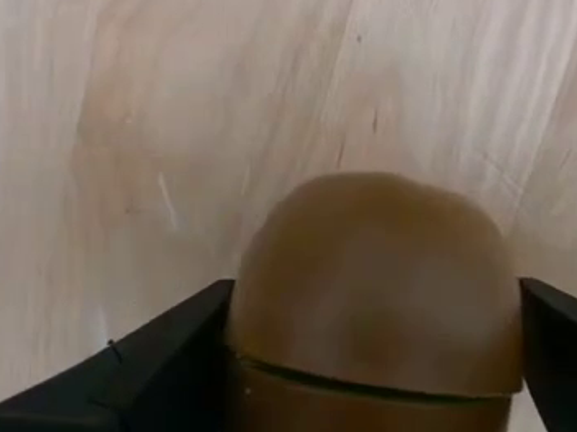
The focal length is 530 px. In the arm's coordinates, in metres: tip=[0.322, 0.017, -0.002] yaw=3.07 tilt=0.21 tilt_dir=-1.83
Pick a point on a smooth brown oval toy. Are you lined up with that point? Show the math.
Smooth brown oval toy: at (372, 336)
Going straight down, the gripper lands at: (370, 301)
Gap right in the picture ~ -0.003 m
Gap up in the picture ~ 0.005 m (measured in the arm's xy plane; from this camera angle, the point appears below the landing spot)
Picture right, in the arm's axes = (cos(yaw), sin(yaw)) = (cos(3.07), sin(3.07)) = (-0.997, 0.072)
Picture up, in the arm's axes = (-sin(yaw), cos(yaw)) = (-0.072, -0.997)
Move = gap right * picture right + gap up * picture up = -0.003 * (-0.997, 0.072) + 0.005 * (-0.072, -0.997) = (0.003, -0.005) m
New position = tip + move = (0.322, 0.017) + (0.003, -0.005) = (0.325, 0.012) m
Length of the move = sqrt(0.003**2 + (-0.005)**2) = 0.006 m
Lined up (within 0.02 m)? 0.006 < 0.02, so yes
